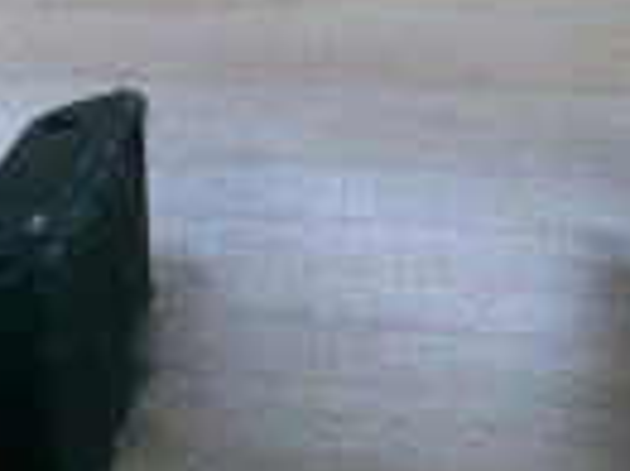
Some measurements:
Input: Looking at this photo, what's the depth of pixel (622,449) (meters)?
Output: 0.104m
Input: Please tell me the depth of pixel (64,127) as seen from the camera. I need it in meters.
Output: 0.090m
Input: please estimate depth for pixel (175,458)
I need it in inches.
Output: 4.1in
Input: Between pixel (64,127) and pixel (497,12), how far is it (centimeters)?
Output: 5.9cm
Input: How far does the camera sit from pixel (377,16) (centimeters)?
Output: 12.4cm
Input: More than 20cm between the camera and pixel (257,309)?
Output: No
